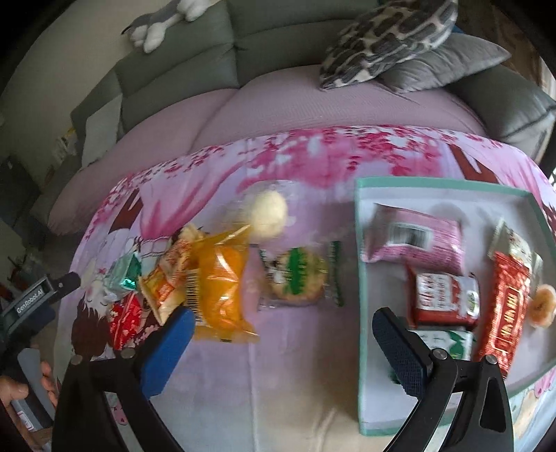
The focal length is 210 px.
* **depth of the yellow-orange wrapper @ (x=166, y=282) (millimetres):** 199
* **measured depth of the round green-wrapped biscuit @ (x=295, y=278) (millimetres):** 177
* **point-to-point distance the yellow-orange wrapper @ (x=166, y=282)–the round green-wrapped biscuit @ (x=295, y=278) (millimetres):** 134
